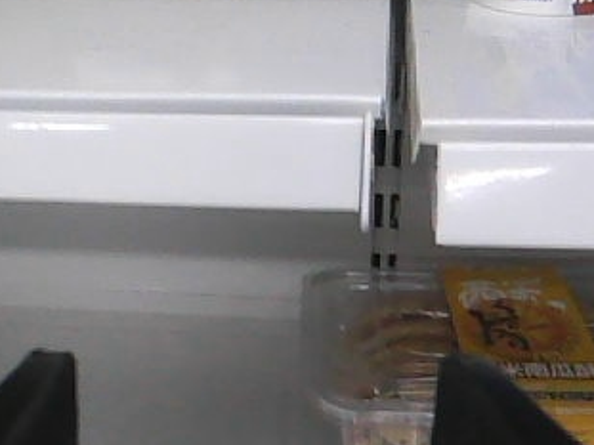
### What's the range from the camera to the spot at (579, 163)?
~25.5 centimetres

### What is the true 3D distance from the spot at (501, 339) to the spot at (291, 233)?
~21.7 centimetres

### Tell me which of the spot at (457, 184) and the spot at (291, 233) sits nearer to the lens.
The spot at (457, 184)

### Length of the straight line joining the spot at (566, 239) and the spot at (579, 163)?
~2.1 centimetres

